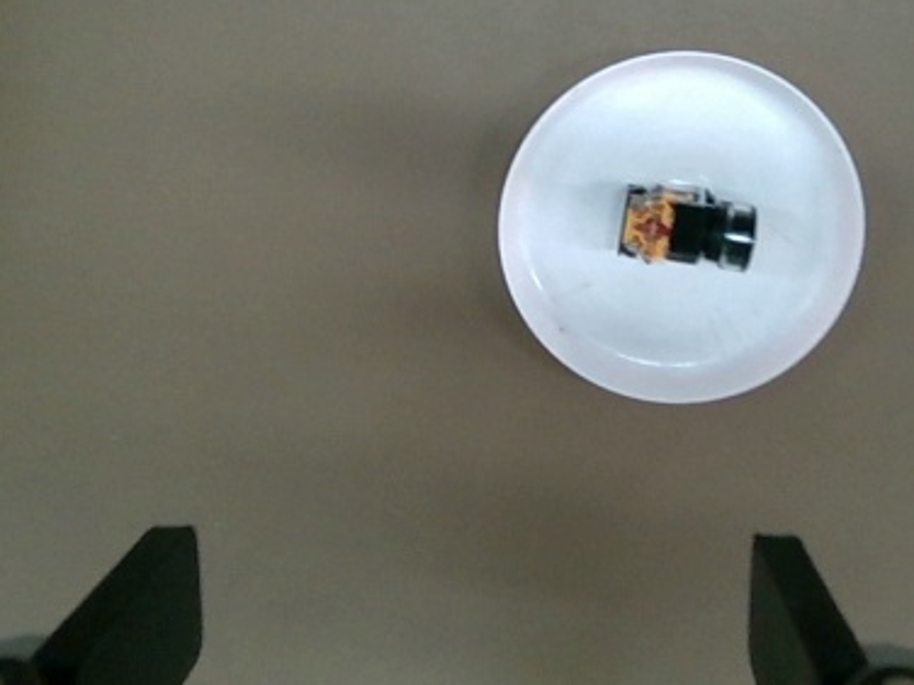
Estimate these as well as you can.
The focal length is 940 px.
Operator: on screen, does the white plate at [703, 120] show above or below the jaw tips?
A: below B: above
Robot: B
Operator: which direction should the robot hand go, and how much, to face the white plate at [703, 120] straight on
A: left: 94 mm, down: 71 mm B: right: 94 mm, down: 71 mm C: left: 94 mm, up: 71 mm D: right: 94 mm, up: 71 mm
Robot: D
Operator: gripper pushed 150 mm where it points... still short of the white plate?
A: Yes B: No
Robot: A
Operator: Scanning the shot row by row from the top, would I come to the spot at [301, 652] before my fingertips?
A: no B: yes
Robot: A
